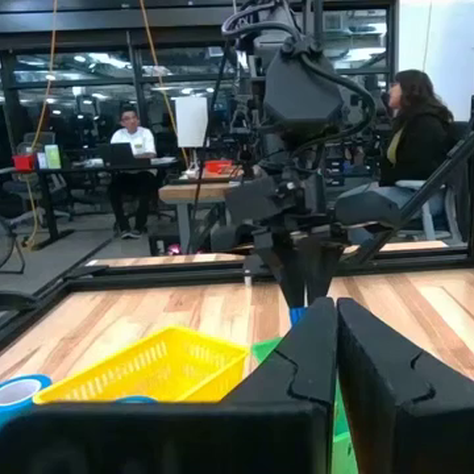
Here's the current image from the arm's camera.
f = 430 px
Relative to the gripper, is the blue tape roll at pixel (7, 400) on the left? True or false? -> true
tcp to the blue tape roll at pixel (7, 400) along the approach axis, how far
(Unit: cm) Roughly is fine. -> approx. 22 centimeters
